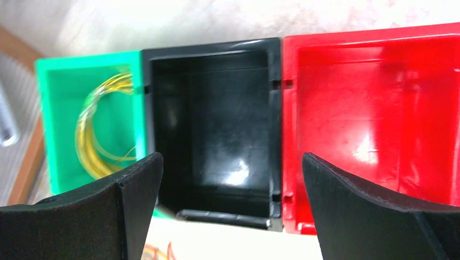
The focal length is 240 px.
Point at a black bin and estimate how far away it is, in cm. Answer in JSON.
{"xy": [211, 108], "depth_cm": 27.4}
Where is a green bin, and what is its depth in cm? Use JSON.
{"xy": [59, 97], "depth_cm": 24.4}
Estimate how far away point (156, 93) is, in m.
0.21
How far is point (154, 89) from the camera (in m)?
0.21
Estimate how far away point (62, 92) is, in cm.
24.6
